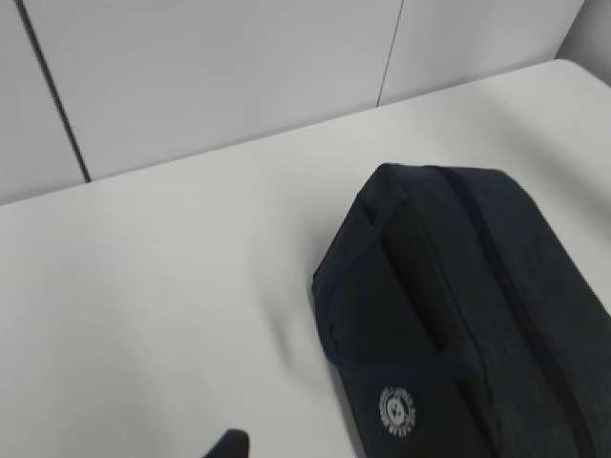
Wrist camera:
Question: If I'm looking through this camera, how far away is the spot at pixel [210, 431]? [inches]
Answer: 17.0 in.

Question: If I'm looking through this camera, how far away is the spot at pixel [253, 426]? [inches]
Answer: 17.2 in.

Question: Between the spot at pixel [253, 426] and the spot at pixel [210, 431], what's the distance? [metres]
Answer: 0.039 m.

